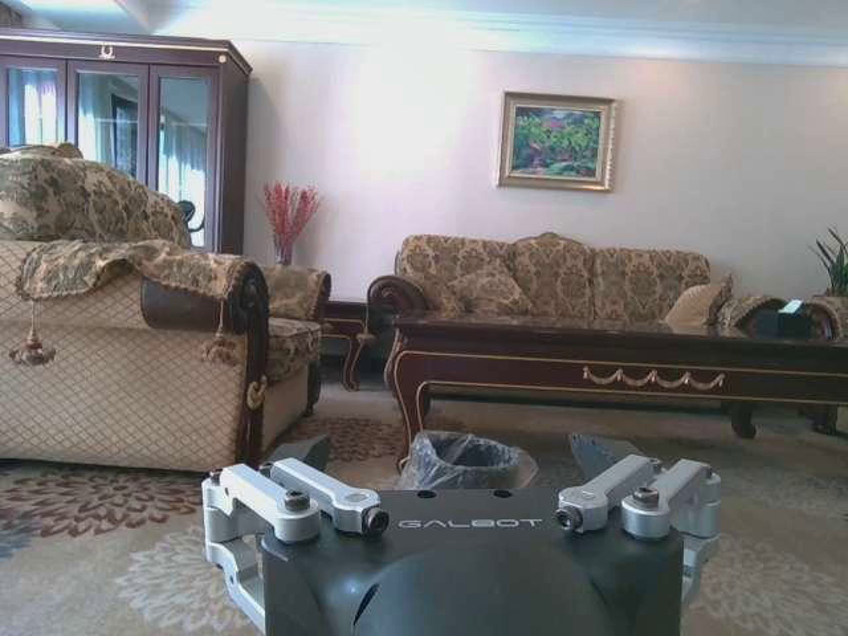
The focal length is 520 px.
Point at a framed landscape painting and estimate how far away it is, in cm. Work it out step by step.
Location: (558, 135)
Endpoints: (502, 138), (613, 144)
Span in the image = sqrt((613 - 502)**2 + (144 - 138)**2) = 111 px
Actual span ~ 77.4 cm
Depth = focal length * actual span / span in the image = 520 * 77.4 / 111 = 362.6 cm
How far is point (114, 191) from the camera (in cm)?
180.9
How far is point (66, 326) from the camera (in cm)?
143.3
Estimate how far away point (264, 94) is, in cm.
363.8
